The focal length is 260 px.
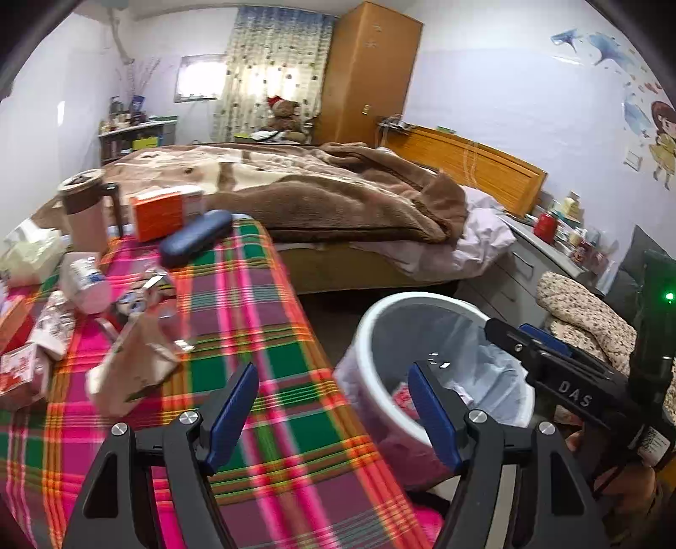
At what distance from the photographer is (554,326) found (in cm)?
45.0

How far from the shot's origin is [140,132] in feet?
4.930

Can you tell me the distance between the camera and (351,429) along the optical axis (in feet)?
0.634

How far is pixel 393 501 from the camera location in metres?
0.146

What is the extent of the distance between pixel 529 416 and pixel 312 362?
0.840ft

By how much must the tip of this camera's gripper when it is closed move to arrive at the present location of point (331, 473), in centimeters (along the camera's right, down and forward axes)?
(-0.3, 9.6, 3.0)

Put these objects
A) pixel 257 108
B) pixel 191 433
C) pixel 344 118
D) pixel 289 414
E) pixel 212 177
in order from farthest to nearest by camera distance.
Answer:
pixel 257 108, pixel 344 118, pixel 212 177, pixel 289 414, pixel 191 433

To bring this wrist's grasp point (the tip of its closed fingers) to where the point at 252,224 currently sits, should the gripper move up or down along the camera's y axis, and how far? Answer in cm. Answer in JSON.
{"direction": "up", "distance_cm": 16.3}

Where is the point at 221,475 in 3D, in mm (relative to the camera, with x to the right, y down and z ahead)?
(-82, 129, 140)

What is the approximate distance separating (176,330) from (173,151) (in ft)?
5.387

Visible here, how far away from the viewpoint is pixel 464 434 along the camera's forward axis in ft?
0.221

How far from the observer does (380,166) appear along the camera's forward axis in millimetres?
1208

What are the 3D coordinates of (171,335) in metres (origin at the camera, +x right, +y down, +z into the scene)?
(-0.153, 0.037, 0.206)

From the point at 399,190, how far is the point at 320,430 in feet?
3.579

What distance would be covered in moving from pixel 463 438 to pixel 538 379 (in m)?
0.076

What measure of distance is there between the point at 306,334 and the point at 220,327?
0.296 feet

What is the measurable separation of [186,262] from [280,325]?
179mm

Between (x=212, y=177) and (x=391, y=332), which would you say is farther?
(x=212, y=177)

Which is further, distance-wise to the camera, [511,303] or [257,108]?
[257,108]

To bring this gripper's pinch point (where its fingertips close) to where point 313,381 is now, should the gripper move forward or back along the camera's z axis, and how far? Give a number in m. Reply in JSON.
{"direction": "forward", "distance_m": 0.094}

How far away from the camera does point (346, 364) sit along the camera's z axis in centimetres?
29.4

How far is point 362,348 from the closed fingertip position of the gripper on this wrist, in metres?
0.137

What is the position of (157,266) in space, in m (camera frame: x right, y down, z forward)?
(-0.249, -0.042, 0.301)

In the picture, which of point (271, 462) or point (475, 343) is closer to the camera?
point (271, 462)

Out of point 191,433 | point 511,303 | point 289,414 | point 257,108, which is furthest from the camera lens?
point 257,108

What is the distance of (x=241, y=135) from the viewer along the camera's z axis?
6.615 ft

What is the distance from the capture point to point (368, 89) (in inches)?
62.45
